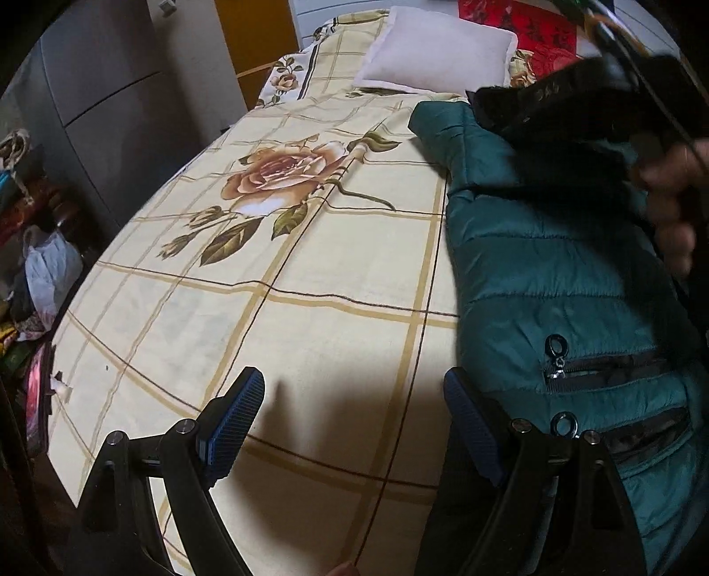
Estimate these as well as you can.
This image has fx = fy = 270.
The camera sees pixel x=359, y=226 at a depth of 8.2 inches.
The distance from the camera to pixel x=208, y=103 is 37.7 inches.
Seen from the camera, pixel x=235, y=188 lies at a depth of 11.5 inches.
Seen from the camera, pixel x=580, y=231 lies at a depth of 5.3 inches.
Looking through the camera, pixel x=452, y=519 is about 2.9 inches away.
